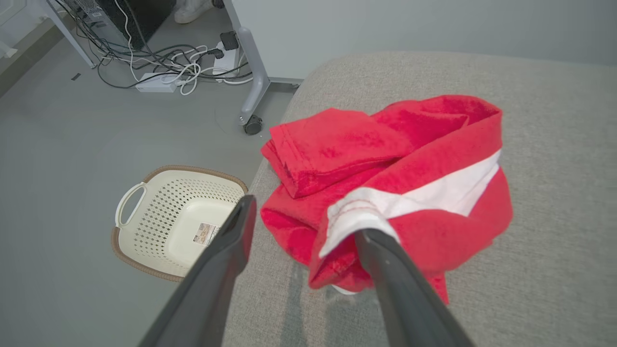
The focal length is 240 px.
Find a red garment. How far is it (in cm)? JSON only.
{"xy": [397, 166], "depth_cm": 14.3}
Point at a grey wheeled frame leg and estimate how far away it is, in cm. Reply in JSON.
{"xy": [71, 39], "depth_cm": 97.8}
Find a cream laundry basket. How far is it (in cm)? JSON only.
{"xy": [191, 195], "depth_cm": 59.6}
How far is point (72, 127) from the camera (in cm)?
93.3
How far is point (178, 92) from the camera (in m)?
0.893
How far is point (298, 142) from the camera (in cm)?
19.3
